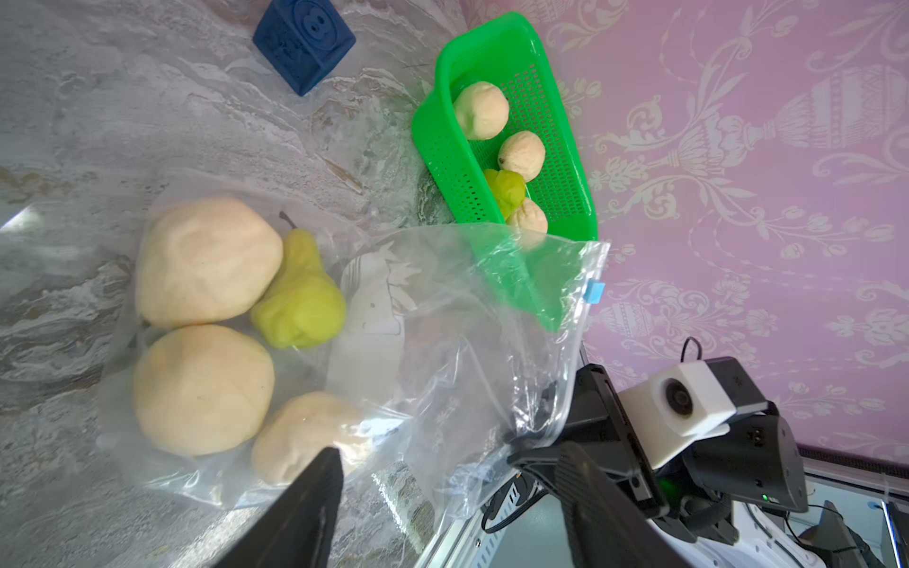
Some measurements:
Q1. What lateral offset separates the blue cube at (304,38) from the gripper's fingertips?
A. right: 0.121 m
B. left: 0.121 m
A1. B

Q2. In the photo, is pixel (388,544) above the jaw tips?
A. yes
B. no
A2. B

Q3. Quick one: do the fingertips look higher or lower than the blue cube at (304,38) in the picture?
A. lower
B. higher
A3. A

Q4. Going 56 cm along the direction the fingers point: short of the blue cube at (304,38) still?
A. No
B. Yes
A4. A

